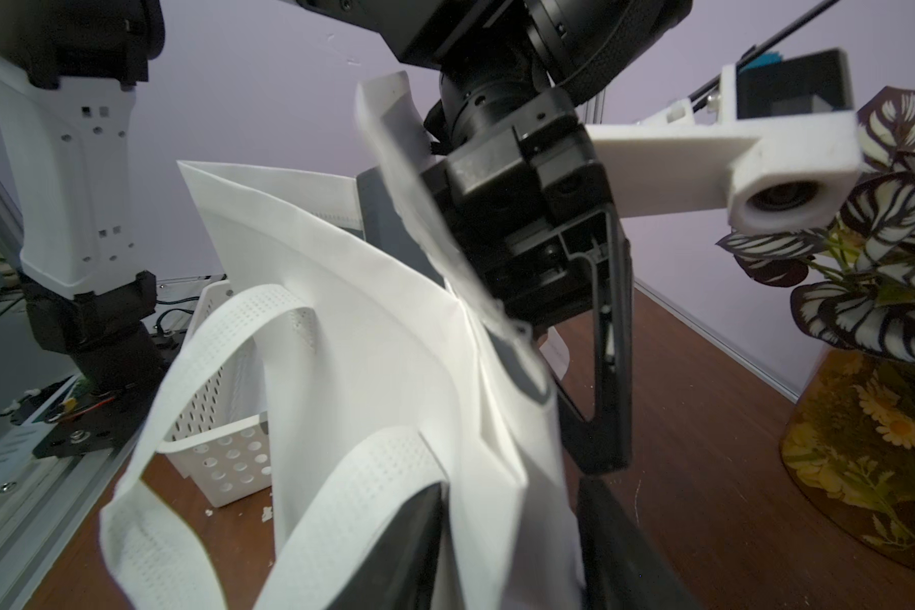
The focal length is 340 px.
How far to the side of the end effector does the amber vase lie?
right 28.4 cm
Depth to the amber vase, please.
25.8 cm
